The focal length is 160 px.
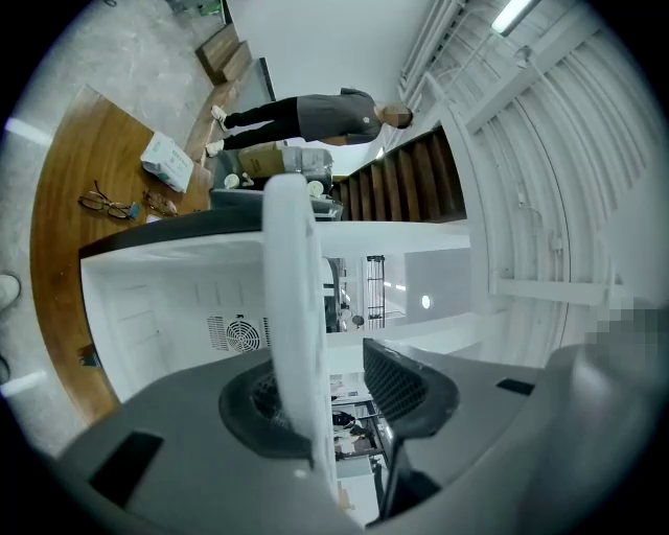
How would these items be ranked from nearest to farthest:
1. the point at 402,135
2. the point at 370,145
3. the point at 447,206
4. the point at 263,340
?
the point at 263,340, the point at 447,206, the point at 402,135, the point at 370,145

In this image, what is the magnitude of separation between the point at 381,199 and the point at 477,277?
5.801ft

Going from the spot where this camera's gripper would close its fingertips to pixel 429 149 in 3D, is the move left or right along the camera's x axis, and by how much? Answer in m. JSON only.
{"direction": "right", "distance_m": 1.278}

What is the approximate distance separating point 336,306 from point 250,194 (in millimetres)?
1200

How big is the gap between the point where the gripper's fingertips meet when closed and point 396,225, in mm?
1298

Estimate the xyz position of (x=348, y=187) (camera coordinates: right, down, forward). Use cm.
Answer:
(24.6, -155.6, 295.4)

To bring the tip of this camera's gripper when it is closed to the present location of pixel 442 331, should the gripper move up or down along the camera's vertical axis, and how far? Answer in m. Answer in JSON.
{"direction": "down", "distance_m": 0.450}

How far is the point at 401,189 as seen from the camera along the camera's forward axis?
2.097 m

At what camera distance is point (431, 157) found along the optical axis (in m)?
1.715

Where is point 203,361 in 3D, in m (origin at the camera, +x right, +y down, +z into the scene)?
(-0.357, 0.258, 0.310)

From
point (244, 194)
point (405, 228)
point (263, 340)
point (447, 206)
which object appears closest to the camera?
point (263, 340)

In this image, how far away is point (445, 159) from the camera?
1518 millimetres

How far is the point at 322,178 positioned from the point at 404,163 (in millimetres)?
1215

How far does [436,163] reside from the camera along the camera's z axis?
1652 mm

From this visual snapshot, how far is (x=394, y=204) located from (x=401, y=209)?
13.2cm

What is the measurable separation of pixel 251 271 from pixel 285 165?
2.182m

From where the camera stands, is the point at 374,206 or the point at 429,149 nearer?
the point at 429,149

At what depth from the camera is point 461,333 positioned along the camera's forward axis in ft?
3.394

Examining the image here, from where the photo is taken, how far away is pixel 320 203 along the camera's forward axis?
1.084 m

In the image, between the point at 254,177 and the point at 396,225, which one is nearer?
the point at 396,225

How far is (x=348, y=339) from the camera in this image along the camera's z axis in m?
1.047

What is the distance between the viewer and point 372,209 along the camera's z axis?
256.3cm

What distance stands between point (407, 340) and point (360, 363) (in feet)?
1.180

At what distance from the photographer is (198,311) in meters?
0.305

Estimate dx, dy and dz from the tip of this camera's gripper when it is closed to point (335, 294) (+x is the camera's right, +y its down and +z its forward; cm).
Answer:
(-2.0, 21.7, 135.3)

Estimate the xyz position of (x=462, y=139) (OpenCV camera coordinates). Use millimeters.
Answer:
(1311, -1312, 1107)

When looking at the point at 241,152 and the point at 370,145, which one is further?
the point at 370,145
